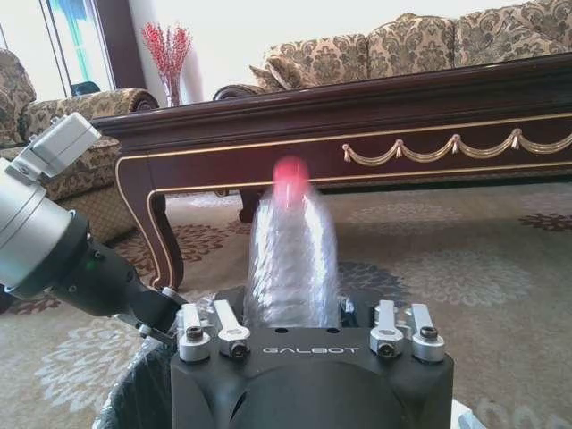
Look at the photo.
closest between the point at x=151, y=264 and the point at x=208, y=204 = point at x=151, y=264
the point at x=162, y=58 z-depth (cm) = 277
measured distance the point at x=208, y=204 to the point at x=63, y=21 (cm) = 200
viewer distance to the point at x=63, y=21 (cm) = 270
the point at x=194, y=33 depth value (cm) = 284
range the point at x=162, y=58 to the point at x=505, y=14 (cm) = 239
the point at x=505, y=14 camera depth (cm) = 205
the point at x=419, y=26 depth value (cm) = 222
